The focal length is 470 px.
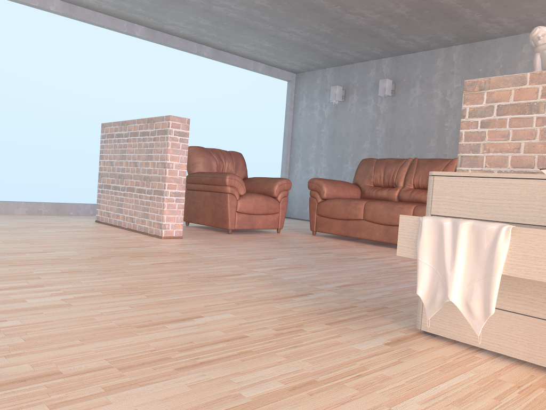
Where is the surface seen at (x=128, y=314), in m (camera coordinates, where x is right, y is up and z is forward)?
(-0.54, -0.41, 1.75)

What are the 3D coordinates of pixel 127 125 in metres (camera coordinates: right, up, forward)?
(-1.42, 0.78, 4.60)

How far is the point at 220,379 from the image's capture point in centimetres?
123

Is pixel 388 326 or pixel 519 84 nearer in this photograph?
pixel 388 326

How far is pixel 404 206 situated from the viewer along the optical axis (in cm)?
452

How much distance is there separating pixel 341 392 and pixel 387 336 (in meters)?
0.56

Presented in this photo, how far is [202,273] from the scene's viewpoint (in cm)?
267

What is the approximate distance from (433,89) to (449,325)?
514 cm

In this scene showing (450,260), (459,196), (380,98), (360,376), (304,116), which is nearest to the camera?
(360,376)

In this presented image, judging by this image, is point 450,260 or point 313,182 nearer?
point 450,260

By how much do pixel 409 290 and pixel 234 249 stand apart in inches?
61.6

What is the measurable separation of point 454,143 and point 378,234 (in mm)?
2072

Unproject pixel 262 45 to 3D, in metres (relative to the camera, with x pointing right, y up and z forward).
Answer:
(-0.15, 2.22, 6.58)

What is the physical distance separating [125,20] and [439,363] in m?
5.82

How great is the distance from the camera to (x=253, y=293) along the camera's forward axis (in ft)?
7.40

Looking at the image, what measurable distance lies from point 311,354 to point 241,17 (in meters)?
4.91

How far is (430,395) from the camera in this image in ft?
4.05

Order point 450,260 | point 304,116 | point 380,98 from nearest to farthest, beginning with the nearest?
point 450,260 < point 380,98 < point 304,116

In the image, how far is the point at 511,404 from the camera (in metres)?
1.21

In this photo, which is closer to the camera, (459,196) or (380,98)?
(459,196)

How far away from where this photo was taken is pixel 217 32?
616 cm

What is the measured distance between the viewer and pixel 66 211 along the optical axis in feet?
18.6

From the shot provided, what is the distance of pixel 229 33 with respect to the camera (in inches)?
243
